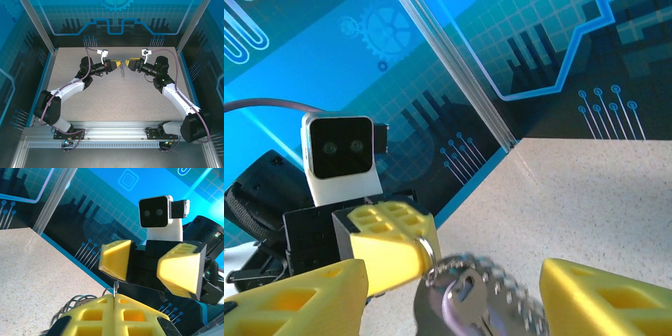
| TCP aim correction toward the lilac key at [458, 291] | right by 0.1 in, then down by 1.0 in |
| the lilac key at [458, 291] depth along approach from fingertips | 0.6 in |
